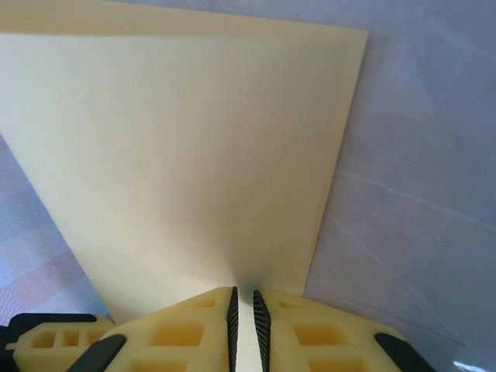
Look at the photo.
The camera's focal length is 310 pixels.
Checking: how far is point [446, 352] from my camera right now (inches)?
approximately 2.5 in
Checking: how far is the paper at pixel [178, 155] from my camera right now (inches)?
approximately 3.3 in
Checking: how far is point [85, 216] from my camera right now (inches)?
approximately 5.1 in
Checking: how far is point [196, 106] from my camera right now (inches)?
approximately 2.9 in
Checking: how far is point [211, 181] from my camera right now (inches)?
approximately 3.2 in
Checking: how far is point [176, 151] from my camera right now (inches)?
approximately 3.3 in
